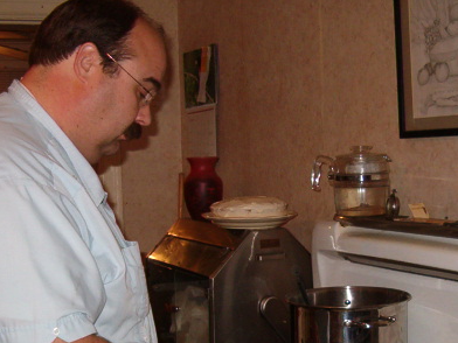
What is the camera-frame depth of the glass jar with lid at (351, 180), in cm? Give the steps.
Edges: (310, 180), (390, 180)
Real span parallel to the image plane ≈ 18.5 cm
Apparent span = 390 − 310 = 80 px
Focal length ≈ 720 px
Depth = focal length × real span / apparent span = 720 × 18.5 / 80 = 166.5 cm
